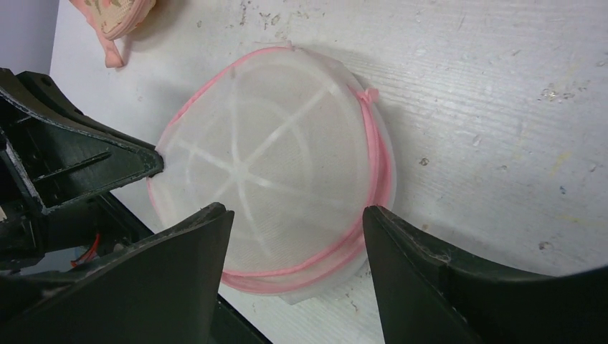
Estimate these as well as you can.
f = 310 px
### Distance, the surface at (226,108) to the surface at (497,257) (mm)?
Just about 188 millimetres.

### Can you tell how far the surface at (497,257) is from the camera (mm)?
The surface at (497,257) sits about 178 millimetres away.

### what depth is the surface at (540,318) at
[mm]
Approximately 46 millimetres.

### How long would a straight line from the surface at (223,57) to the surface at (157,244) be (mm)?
approx 246 millimetres

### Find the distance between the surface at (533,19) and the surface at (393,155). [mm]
Approximately 103 millimetres.

